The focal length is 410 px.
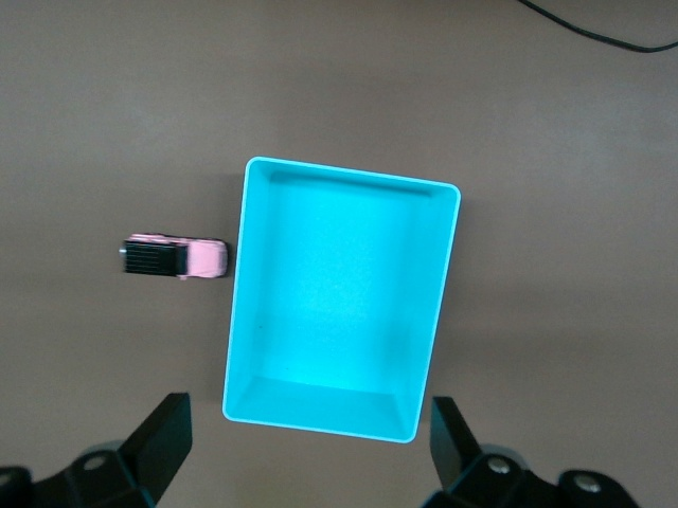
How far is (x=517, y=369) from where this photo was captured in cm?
58.0

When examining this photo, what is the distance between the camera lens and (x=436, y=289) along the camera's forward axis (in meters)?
0.487

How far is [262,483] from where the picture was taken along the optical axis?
1.989 feet

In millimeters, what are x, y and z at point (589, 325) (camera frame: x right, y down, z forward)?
(348, 98, 571)

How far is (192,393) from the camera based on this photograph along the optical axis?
589 millimetres

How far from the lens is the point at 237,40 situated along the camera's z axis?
1.697 feet

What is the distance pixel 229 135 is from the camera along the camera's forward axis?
1.756 ft

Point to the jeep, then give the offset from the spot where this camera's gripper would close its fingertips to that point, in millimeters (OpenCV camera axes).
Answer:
(174, 257), offset (-194, -57, 336)

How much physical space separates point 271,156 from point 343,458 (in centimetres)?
44.4

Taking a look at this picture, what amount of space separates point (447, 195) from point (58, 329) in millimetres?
564

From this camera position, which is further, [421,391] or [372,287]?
[372,287]

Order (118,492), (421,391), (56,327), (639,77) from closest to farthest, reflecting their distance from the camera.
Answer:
(118,492), (421,391), (639,77), (56,327)

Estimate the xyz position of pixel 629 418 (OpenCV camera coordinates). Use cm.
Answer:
(41.9, 23.7, 59.0)

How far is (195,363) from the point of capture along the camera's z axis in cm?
58.3

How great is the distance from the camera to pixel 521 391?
585 mm

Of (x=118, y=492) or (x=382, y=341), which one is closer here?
(x=118, y=492)

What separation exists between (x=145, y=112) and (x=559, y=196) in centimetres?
55.8

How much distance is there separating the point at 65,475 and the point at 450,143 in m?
0.523

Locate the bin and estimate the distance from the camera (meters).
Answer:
[350,176], 0.491 meters
